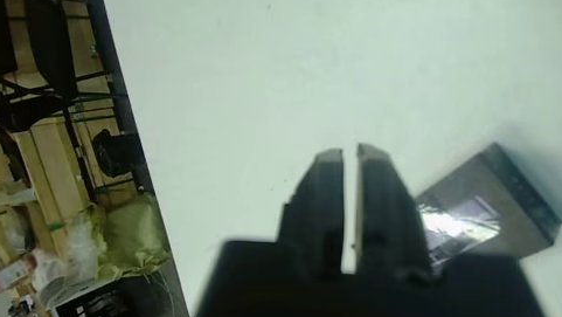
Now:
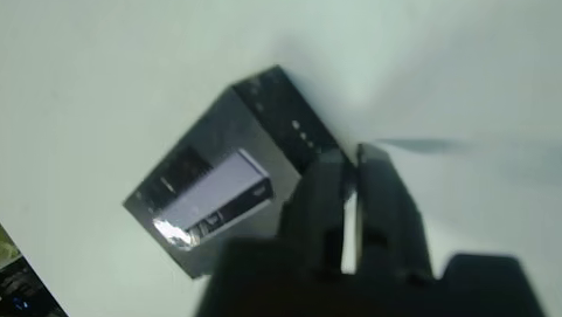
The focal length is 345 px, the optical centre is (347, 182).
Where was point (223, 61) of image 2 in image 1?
[425, 187]
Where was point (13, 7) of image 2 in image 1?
[273, 128]
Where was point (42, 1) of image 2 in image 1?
[300, 130]
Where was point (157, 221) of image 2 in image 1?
hidden
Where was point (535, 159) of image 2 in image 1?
out of view
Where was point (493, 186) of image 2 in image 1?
out of view
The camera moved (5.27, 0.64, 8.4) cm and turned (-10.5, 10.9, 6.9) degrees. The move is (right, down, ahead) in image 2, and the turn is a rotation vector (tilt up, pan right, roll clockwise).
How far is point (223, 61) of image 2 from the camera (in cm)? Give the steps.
In image 1: (425, 187)
Lens distortion: small
Without the rotation = (425, 187) rotated by (10.5, -10.9, -6.9) degrees = (355, 118)
Shift in x = 355 − 223 = 132 px
Pixels from centre = 355 − 347 = 8 px
Depth = (focal length × move right − pixels from centre × move ahead) / shift = (345 × 5.27 − 8 × 8.4) / 132 = (1818.15 − 67.2) / 132 = 1750.95 / 132 = 13.3 cm
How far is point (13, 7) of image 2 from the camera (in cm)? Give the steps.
In image 1: (273, 128)
Lens distortion: too large to triangulate
Estimated depth ≈ 17.4 cm
